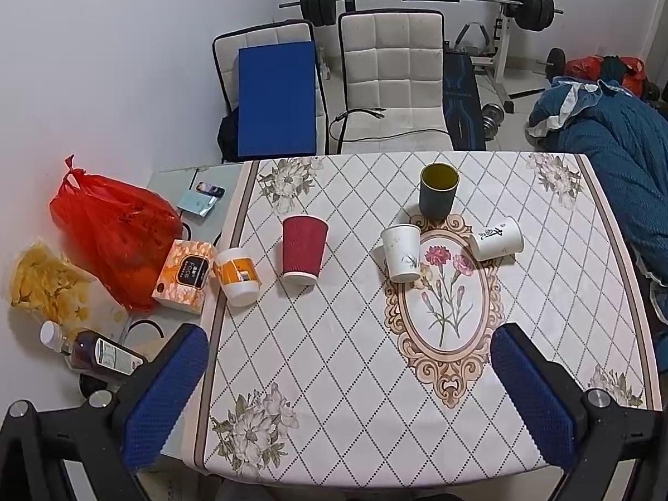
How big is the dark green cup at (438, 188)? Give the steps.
Actual span ~ 12.2 cm
Edges: (436, 222), (441, 163)
Span in the image = sqrt((441 - 436)**2 + (222 - 163)**2) = 59 px
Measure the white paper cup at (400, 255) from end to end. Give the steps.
Actual span ~ 10.5 cm
Edges: (400, 224), (400, 282)
Span in the image = 282 - 224 = 58 px
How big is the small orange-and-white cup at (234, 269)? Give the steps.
Actual span ~ 10.9 cm
Edges: (225, 250), (251, 302)
Span in the image = sqrt((251 - 225)**2 + (302 - 250)**2) = 58 px
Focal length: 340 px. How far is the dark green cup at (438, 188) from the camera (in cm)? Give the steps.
Depth = focal length * actual span / span in the image = 340 * 12.2 / 59 = 70.3 cm
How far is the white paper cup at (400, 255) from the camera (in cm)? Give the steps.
Depth = focal length * actual span / span in the image = 340 * 10.5 / 58 = 61.6 cm
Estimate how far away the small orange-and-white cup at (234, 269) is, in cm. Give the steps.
Depth = focal length * actual span / span in the image = 340 * 10.9 / 58 = 63.9 cm
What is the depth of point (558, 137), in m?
1.592
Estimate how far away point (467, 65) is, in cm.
198.8
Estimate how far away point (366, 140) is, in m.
1.318
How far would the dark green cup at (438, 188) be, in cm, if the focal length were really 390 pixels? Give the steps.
Depth = focal length * actual span / span in the image = 390 * 12.2 / 59 = 80.6 cm
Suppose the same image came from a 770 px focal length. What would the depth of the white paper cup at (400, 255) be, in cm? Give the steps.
Depth = focal length * actual span / span in the image = 770 * 10.5 / 58 = 139.4 cm
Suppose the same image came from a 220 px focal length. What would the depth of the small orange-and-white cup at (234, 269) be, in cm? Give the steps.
Depth = focal length * actual span / span in the image = 220 * 10.9 / 58 = 41.3 cm
